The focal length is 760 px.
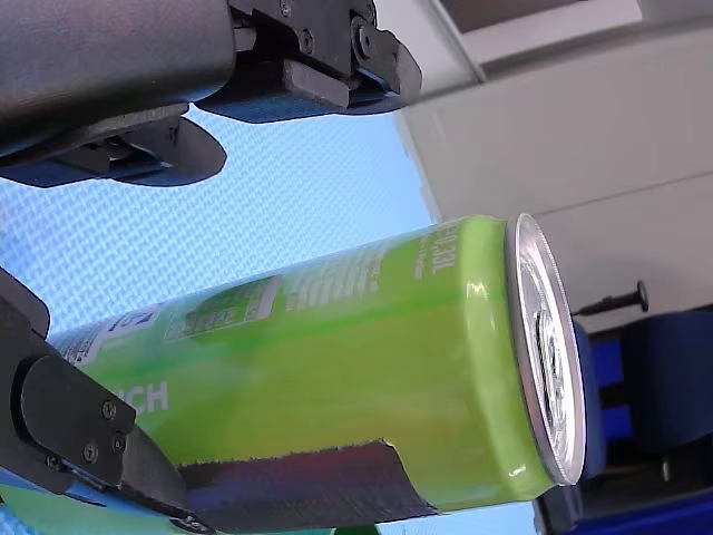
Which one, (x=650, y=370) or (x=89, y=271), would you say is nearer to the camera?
(x=89, y=271)

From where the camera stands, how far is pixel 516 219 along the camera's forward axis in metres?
0.136

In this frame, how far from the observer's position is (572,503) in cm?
272.3

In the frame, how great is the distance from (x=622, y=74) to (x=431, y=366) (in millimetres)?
2341

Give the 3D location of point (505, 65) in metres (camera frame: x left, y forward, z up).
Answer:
(-0.693, 2.399, 0.827)

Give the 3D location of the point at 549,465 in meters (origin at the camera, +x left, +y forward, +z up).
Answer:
(-0.044, 0.125, -0.029)

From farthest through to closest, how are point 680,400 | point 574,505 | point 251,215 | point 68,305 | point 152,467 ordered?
1. point 574,505
2. point 680,400
3. point 251,215
4. point 68,305
5. point 152,467

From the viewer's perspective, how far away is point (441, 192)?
2.448 m

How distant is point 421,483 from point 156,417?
0.055m

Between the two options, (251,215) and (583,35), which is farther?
(583,35)

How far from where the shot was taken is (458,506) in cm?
13.8

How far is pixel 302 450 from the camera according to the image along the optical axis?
13.6 centimetres

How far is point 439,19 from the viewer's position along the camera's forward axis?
2.150 m

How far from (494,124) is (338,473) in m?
2.341

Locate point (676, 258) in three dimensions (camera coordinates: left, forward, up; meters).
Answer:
(-1.242, 2.213, 0.156)

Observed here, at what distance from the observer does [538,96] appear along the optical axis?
7.308 ft

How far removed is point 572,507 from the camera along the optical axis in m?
2.714

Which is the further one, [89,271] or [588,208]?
[588,208]

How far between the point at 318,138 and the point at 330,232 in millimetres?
61

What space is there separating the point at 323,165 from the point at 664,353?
6.420ft

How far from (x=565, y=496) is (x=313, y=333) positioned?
285.2cm

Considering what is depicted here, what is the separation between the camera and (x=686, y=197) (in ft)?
7.017

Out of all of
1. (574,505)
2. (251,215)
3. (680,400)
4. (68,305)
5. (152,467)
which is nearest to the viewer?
(152,467)
